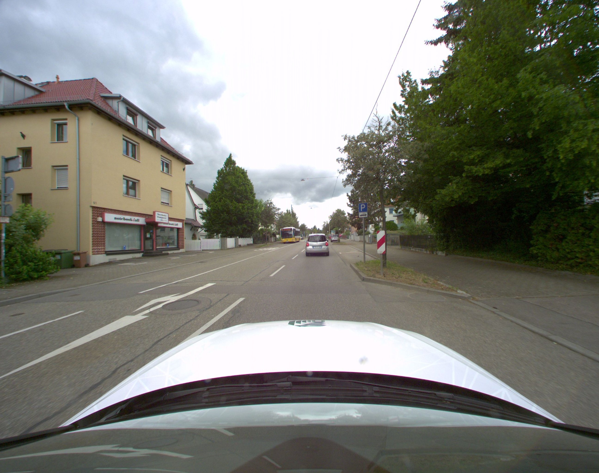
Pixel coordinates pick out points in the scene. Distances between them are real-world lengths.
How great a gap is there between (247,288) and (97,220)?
1335 centimetres

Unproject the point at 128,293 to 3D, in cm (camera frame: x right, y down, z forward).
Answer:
(-497, 164, 638)

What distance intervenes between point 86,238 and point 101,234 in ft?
2.31

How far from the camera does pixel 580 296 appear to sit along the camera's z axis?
4.67 metres

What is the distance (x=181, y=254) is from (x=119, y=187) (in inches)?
260

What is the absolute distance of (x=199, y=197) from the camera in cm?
4240

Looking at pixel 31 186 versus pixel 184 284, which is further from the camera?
pixel 31 186

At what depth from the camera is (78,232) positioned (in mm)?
13101

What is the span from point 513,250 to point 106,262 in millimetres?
21515

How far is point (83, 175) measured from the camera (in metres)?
13.3

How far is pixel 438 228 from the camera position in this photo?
41.4 ft

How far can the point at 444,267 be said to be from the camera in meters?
8.56

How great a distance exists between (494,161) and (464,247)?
22.1 feet

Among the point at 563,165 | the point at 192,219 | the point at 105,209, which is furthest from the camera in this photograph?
the point at 192,219

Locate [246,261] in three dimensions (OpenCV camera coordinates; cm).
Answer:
(-347, 156, 1366)

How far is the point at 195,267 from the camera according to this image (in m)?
11.8

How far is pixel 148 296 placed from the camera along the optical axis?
19.4 feet

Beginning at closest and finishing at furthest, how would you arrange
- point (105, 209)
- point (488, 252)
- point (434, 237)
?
point (488, 252), point (434, 237), point (105, 209)

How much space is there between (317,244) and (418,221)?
15.0m

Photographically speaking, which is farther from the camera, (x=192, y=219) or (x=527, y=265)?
(x=192, y=219)

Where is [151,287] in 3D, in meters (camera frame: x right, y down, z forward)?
(-4.89, 1.66, 7.20)

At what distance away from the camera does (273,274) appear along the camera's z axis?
8803 mm

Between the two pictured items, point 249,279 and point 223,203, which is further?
point 223,203
